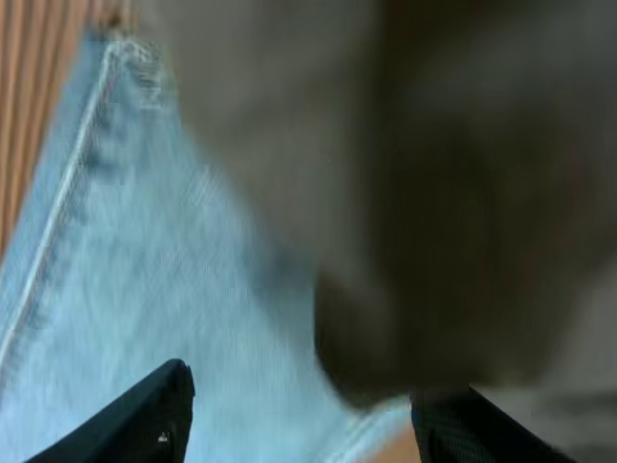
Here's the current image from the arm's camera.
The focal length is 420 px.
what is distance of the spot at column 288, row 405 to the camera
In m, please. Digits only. 0.158
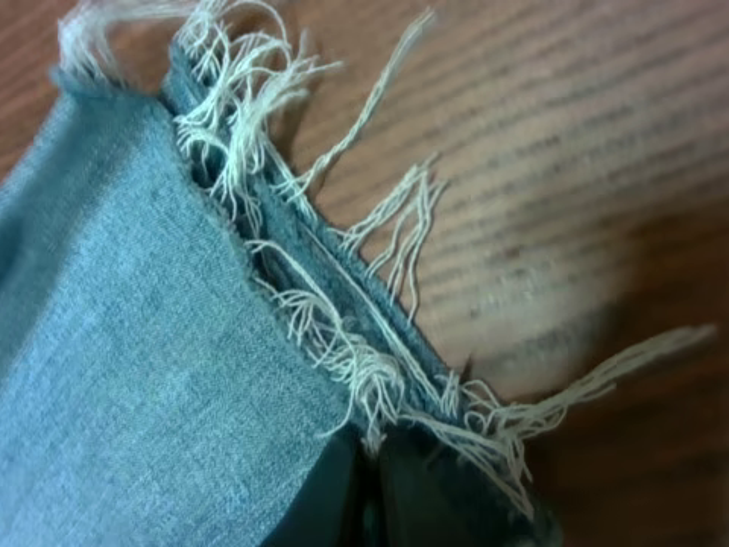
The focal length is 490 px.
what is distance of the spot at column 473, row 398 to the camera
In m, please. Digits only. 0.092
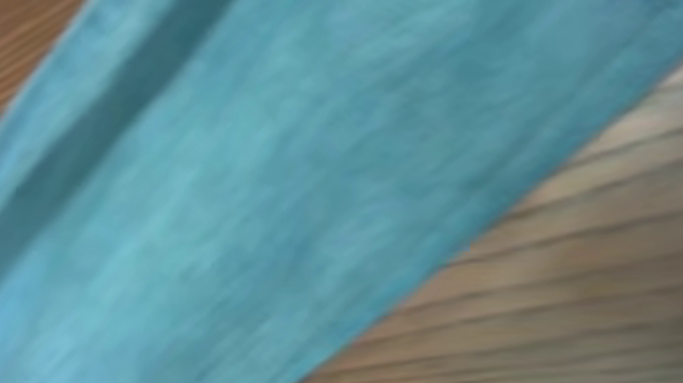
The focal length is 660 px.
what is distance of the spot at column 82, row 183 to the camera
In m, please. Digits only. 0.276
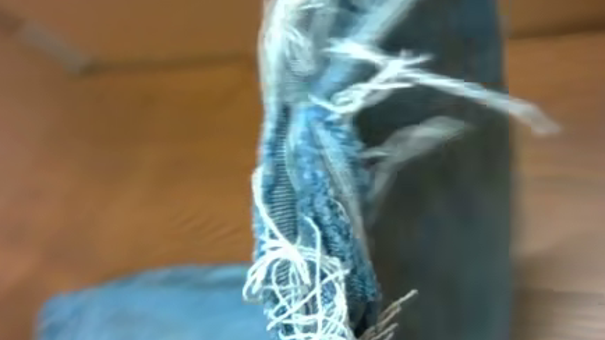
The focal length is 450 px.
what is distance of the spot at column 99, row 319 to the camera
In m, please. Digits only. 0.624
